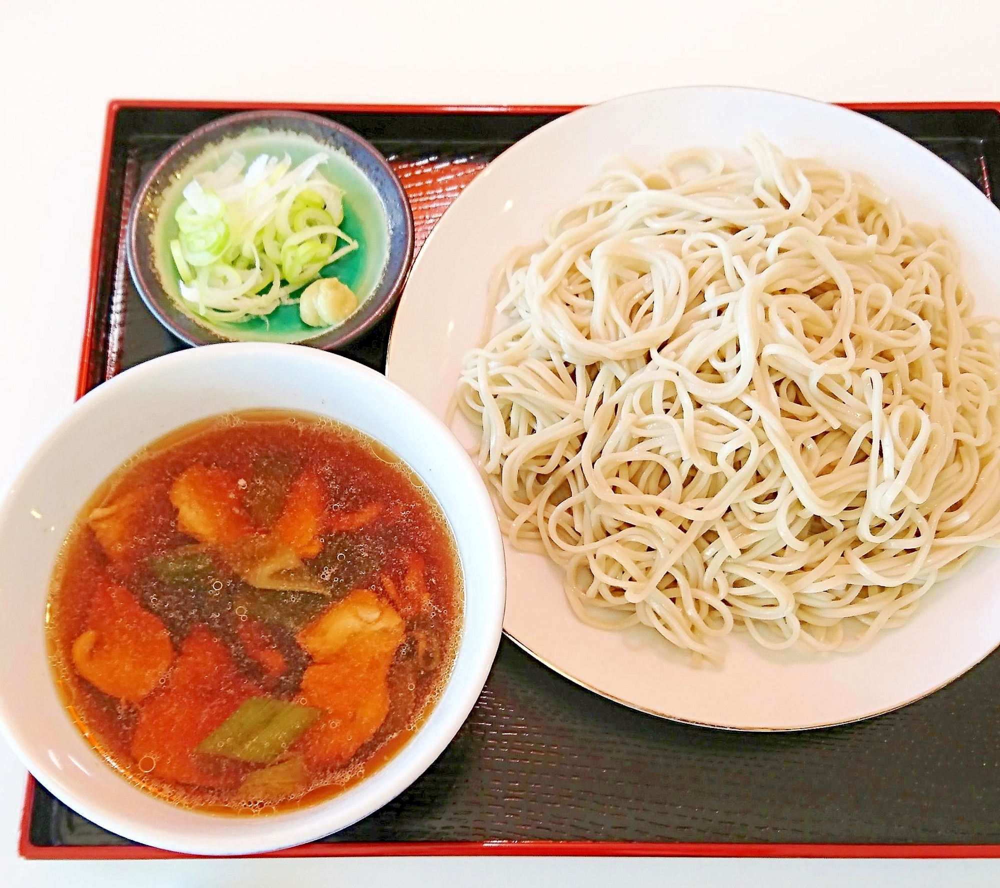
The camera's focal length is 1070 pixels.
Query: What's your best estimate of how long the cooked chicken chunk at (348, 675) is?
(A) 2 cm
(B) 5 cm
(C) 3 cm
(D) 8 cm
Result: (B)
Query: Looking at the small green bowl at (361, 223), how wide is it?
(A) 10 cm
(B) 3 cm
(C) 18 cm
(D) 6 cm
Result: (A)
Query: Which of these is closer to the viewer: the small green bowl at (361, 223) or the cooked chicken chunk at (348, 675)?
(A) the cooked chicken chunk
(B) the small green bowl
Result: (A)
